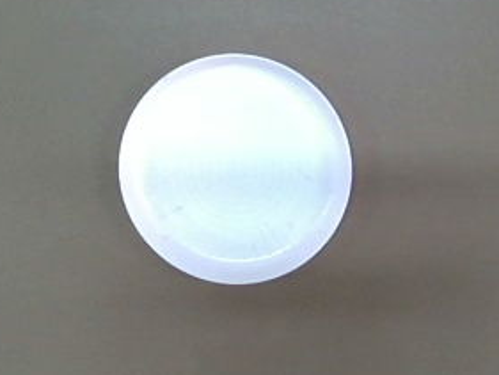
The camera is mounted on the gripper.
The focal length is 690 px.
In the real world, how wide is the pink plate in mm? Format: JSON
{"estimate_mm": 184}
